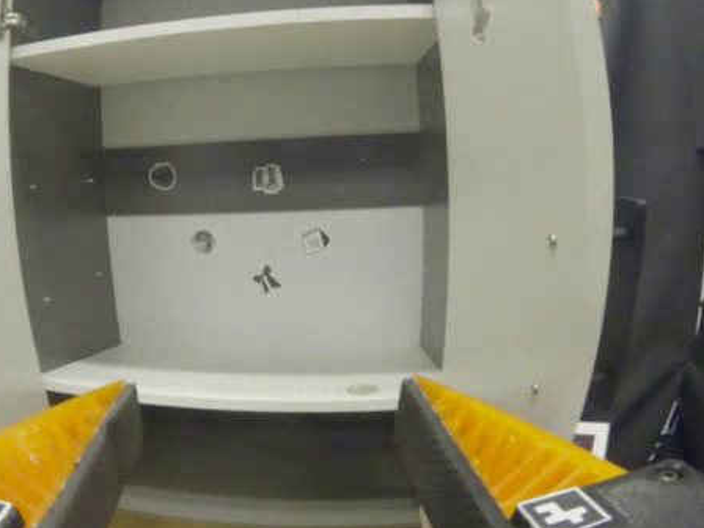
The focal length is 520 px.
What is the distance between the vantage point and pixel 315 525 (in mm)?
619

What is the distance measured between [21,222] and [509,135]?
499 mm

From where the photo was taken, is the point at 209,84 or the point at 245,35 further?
the point at 209,84

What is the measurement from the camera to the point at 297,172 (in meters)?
0.743

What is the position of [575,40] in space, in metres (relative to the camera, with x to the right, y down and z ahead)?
(0.107, -0.108, 0.193)

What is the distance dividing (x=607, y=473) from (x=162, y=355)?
0.749m

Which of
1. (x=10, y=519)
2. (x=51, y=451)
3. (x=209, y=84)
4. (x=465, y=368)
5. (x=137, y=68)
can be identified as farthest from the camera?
(x=209, y=84)

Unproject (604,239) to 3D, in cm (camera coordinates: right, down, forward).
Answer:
(11.7, -0.9, 21.3)

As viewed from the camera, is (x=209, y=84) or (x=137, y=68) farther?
(x=209, y=84)

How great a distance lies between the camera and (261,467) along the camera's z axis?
0.698 metres

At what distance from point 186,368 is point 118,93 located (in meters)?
0.494

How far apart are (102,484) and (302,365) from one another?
0.629m

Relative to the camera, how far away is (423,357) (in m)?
0.755

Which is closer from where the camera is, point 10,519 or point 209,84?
point 10,519

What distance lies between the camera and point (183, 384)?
1.952 ft

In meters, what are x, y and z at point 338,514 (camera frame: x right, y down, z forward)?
(-0.001, 0.407, 0.644)

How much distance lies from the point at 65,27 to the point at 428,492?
689 millimetres

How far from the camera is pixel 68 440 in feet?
0.348

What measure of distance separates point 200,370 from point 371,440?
286mm

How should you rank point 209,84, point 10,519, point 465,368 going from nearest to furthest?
point 10,519 < point 465,368 < point 209,84

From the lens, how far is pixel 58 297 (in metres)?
0.574

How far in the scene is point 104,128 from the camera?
2.298 ft

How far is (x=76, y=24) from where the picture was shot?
0.542m
